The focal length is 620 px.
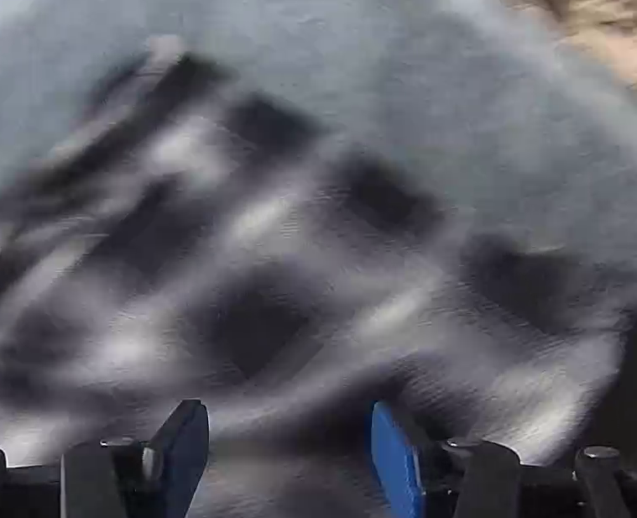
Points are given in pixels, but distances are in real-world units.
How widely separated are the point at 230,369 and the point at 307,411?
0.03 m

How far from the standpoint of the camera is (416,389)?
0.15 metres

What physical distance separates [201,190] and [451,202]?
8.0 cm

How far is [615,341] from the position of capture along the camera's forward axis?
0.14 metres

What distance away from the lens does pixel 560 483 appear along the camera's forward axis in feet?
0.27

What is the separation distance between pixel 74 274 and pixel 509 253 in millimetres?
136

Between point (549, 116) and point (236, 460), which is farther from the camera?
point (549, 116)

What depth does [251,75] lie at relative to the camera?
0.22m

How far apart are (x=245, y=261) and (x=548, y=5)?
11.9cm

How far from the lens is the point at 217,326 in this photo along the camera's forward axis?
17.3 cm

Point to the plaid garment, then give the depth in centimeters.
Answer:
[214, 277], 18.1 centimeters

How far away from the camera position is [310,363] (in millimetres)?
160

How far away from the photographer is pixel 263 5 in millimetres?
245

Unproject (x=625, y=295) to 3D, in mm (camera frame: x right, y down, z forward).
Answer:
(79, 9, 147)

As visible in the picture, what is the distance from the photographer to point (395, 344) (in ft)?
0.51

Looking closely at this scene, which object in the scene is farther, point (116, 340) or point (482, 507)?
point (116, 340)

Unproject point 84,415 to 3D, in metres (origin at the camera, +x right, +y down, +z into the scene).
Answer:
(-0.068, 0.046, 0.169)

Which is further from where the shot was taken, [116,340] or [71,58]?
[71,58]
